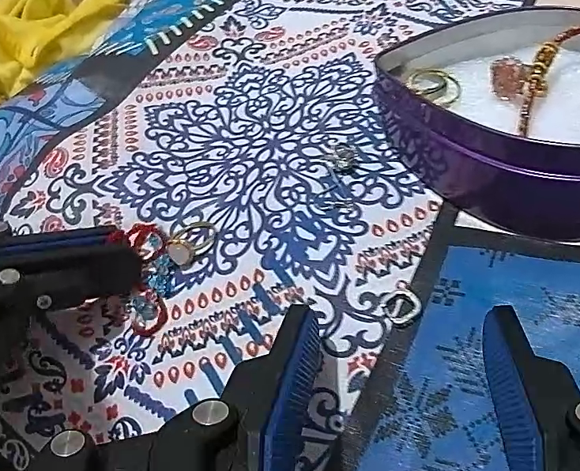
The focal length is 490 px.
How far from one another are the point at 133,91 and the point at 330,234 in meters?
0.137

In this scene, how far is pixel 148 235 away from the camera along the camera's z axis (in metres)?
0.176

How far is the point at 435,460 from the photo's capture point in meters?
0.103

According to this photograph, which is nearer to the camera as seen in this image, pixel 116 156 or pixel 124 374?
pixel 124 374

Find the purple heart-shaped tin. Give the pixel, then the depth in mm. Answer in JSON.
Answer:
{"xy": [537, 184], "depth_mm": 117}

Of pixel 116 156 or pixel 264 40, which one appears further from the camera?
pixel 264 40

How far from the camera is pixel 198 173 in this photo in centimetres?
19.8

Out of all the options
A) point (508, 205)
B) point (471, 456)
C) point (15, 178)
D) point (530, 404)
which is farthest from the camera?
point (15, 178)

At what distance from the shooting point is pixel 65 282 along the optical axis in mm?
140

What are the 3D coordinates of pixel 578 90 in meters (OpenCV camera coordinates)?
(0.099, -0.050, 0.142)

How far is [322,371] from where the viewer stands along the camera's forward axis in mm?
128

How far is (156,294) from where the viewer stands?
16.2 cm

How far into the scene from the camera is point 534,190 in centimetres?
11.9

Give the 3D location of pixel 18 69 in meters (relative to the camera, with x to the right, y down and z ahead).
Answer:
(-0.378, -0.208, 0.559)

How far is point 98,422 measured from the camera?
0.134 meters

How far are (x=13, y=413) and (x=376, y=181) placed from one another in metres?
0.146

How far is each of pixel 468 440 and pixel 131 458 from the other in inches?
2.95
